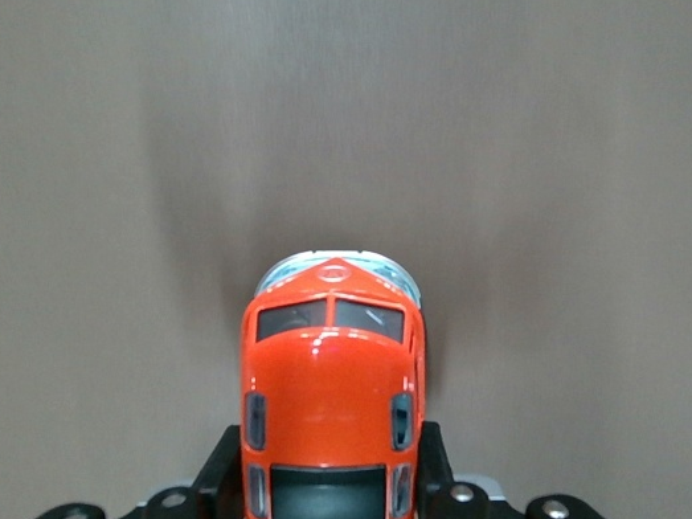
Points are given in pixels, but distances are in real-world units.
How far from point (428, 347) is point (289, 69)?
9.9 centimetres

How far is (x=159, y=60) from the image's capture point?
0.514 feet

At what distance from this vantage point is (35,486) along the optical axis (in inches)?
7.13

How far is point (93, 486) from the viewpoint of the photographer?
7.11 inches

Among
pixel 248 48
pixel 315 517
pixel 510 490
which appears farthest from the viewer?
pixel 510 490

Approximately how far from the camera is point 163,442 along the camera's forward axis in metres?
0.177

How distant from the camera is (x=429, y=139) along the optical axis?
0.520 feet

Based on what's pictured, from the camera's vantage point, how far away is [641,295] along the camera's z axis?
0.165 meters

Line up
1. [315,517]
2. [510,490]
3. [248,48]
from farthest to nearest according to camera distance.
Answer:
1. [510,490]
2. [248,48]
3. [315,517]

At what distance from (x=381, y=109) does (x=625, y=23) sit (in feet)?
0.258

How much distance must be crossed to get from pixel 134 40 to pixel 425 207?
10.2cm

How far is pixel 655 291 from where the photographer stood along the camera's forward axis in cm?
16.5

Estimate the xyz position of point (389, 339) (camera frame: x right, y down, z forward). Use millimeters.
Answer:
(10, 19, 119)

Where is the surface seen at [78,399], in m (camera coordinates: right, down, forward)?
(-0.090, 0.047, 0.175)

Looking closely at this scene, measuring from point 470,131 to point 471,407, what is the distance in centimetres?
9.1

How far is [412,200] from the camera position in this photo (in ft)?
0.530

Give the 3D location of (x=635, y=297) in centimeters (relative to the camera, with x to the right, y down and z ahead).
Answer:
(9.6, 1.2, 16.5)

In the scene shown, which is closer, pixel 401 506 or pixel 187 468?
pixel 401 506

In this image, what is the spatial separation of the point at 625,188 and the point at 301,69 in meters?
0.109

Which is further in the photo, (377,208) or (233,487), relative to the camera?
(377,208)

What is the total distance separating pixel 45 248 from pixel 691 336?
0.214m

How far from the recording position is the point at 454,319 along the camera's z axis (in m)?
0.168
